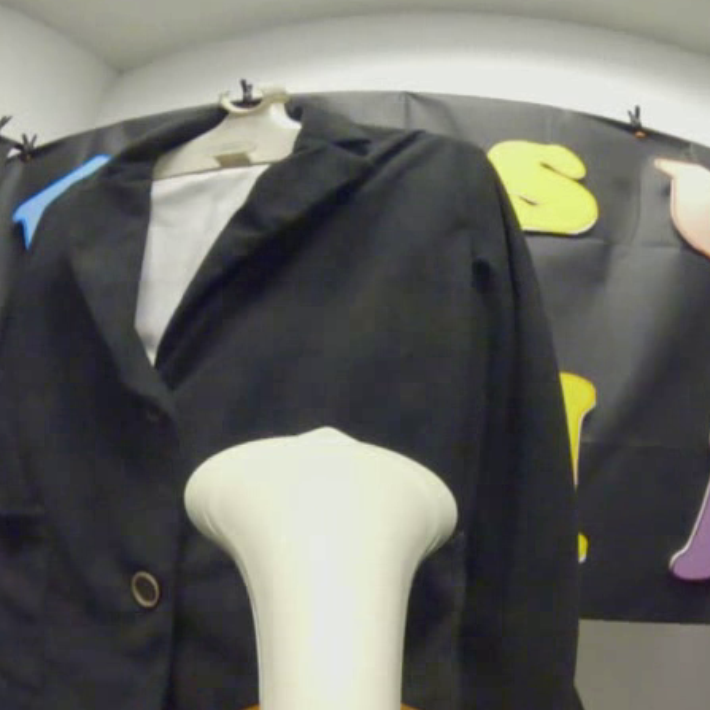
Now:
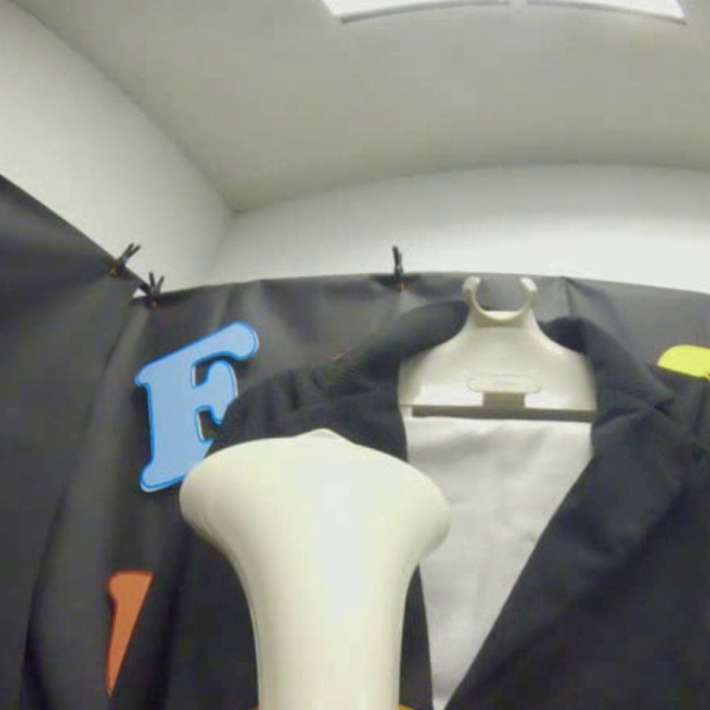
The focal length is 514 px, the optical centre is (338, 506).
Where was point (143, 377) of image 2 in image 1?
[19, 214]
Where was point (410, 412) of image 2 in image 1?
[159, 179]
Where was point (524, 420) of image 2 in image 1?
[238, 167]
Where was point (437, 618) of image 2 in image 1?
[152, 298]
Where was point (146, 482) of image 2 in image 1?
hidden
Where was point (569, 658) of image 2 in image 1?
[235, 306]
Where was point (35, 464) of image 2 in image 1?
out of view
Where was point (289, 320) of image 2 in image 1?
hidden
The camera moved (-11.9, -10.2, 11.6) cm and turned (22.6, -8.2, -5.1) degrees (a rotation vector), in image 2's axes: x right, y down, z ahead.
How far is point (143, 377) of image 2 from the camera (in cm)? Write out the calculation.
Same point in image 1: (19, 214)
Lens distortion: too large to triangulate
Depth ≈ 92.2 cm
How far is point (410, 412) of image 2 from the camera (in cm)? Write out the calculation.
Same point in image 1: (159, 179)
Lens distortion: too large to triangulate
Depth ≈ 31.2 cm
